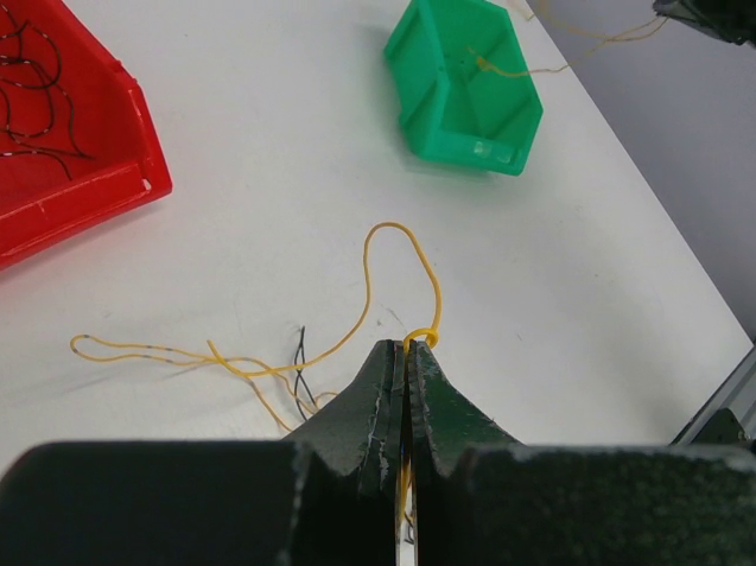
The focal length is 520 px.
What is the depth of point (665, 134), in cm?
72.9
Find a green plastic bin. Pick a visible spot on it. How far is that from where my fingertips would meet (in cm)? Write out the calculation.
Where the fingertips would meet: at (407, 354), depth ~ 14.9 cm
Green plastic bin: at (470, 115), depth ~ 56.4 cm
Ahead = object depth - fingertip depth = 56.4 - 14.9 = 41.5 cm
Right of the fingertips ~ 6.5 cm
Down from the fingertips ~ -20.9 cm
Distance = sqrt(ahead**2 + right**2 + down**2) = sqrt(41.5**2 + 6.5**2 + (-20.9)**2) = 46.9 cm
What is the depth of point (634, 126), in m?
0.76
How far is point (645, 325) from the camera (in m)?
0.57
